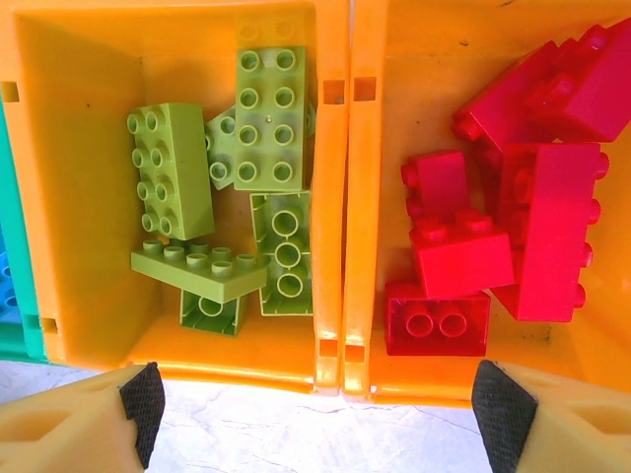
Q: Vertically in the image, from the orange bin @ [84, 61] to the red lego @ [426, 327]: up or down?
A: Down.
Q: Which way must the orange bin @ [84, 61] move to reach the red lego @ [426, 327], left or right?
A: Right.
Q: Right or left — which way should the gripper go to line up with the lime green lego brick @ [170, 160]?
A: Left.
Q: moving the gripper 5.7 in forward: do the fingertips end up short of the orange bin @ [84, 61]? Reply YES or NO.
A: NO.
Q: In the image, does the lime green lego brick @ [170, 160] appear up or down from the red lego @ [426, 327]?
A: Up.
